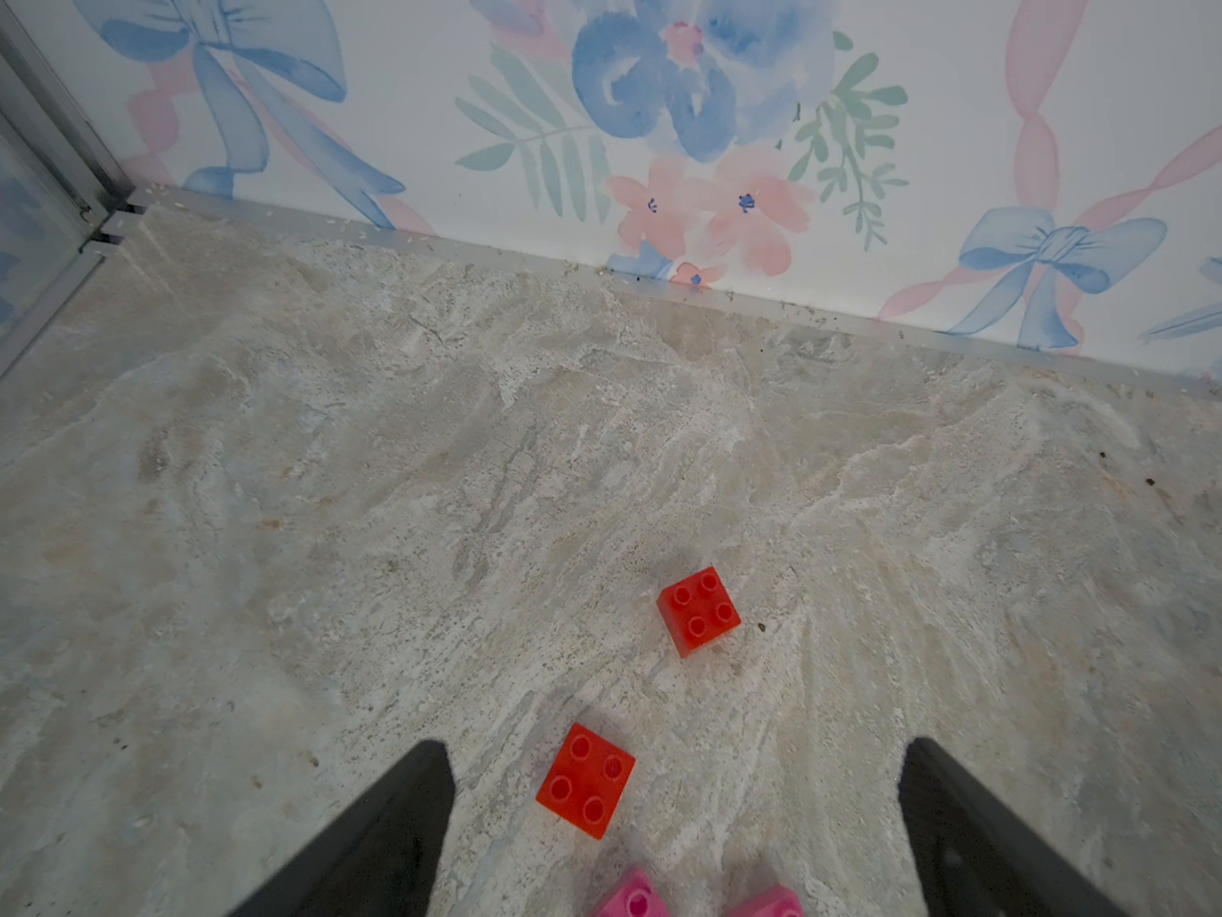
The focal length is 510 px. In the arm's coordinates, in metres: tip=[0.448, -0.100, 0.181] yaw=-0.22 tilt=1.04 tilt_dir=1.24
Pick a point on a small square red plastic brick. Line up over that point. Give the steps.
Small square red plastic brick: pixel (584, 785)
Going straight down, the gripper lands at: (615, 787)
Offset right in the picture ≈ -0.013 m
Offset up in the picture ≈ 0.001 m
Picture right, in the arm's axes = (cos(yaw), sin(yaw)) = (cos(-0.22), sin(-0.22)) = (0.976, -0.218)
Picture up, in the arm's axes = (-sin(yaw), cos(yaw)) = (0.218, 0.976)
Move = offset right * picture right + offset up * picture up = -0.013 * (0.976, -0.218) + 0.001 * (0.218, 0.976) = (-0.012, 0.004) m
New position = tip + move = (0.448, -0.100) + (-0.012, 0.004) = (0.436, -0.096) m
Distance to move = sqrt((-0.012)^2 + 0.004^2) = 0.013 m
Already lined up (within 0.02 m)? 0.013 < 0.02, so yes
